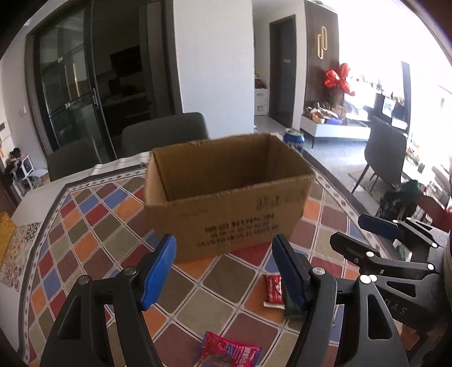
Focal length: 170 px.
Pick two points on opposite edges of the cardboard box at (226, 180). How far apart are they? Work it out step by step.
True size ~ 19.7 cm
Edge pixels: (219, 139), (240, 248)
Size in pixels = sqrt((240 - 219)**2 + (248 - 139)**2) = 111 px
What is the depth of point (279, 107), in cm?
297.4
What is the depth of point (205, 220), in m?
0.21
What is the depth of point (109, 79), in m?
2.26
